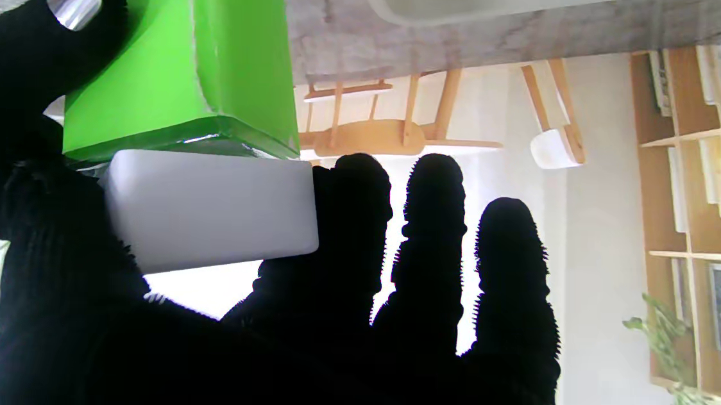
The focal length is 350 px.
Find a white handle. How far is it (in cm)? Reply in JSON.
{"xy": [213, 213], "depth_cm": 8.2}
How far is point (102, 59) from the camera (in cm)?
9.8
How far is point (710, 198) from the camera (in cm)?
32.7
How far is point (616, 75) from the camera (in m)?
0.396
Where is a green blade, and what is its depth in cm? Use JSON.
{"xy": [180, 40], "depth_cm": 9.6}
